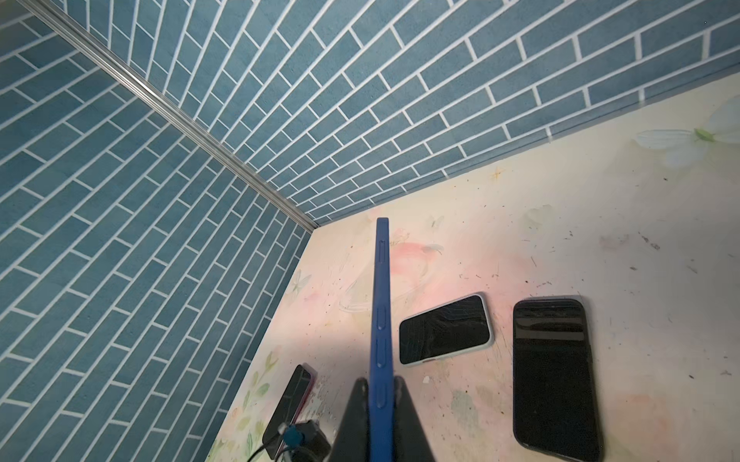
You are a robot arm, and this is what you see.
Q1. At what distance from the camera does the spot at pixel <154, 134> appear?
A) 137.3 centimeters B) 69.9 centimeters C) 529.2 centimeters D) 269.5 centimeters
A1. B

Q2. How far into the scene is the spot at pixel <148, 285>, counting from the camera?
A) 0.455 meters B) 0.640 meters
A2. B

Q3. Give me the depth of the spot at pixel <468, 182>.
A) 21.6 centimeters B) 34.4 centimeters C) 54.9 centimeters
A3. C

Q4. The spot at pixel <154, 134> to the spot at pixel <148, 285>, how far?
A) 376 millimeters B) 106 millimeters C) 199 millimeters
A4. A

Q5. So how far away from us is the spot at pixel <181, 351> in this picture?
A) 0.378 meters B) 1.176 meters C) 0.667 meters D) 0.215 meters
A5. C

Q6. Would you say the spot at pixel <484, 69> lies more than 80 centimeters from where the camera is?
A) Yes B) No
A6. B

